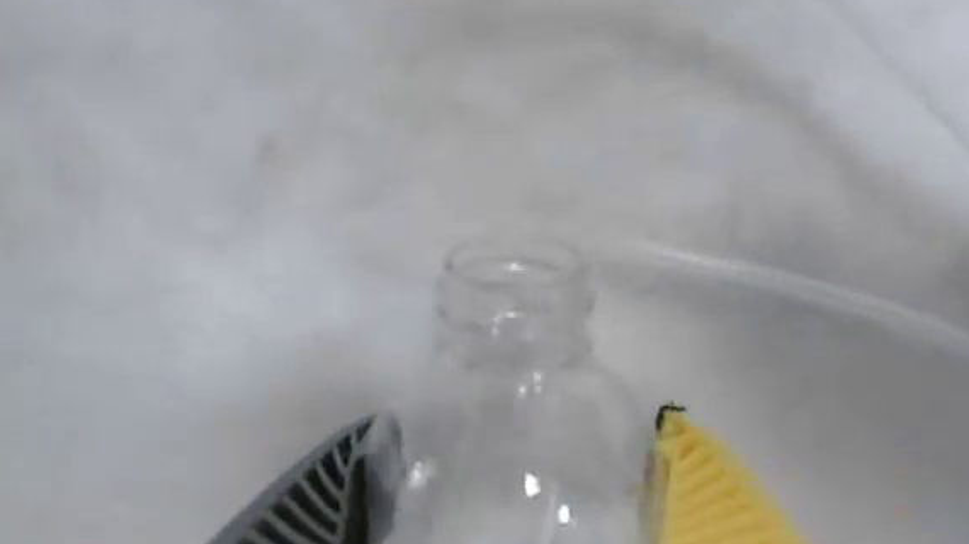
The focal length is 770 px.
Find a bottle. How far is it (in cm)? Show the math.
Location: (529, 390)
Edge pixels: (397, 478), (642, 497)
Size in the image = √((642 − 397)² + (497 − 478)²) = 246 px
Actual size ≈ 4.2 cm
Distance from the camera = focal length × actual size / size in the image = 770 × 4.2 / 246 = 13.1 cm
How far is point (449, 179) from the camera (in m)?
0.11
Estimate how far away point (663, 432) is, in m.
0.13
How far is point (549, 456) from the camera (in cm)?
13.4
